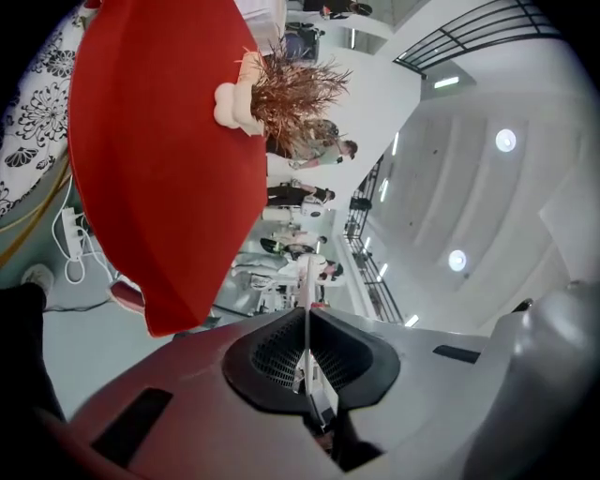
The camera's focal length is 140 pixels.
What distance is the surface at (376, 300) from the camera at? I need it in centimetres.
The depth is 399.0 cm.

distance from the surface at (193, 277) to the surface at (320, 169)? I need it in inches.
Estimated: 134.9 in.

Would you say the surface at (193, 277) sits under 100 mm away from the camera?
no

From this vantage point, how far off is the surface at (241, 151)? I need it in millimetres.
Estimated at 383 mm.

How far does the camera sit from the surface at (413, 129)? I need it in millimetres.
4736 mm or so.

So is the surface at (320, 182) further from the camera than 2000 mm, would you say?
yes

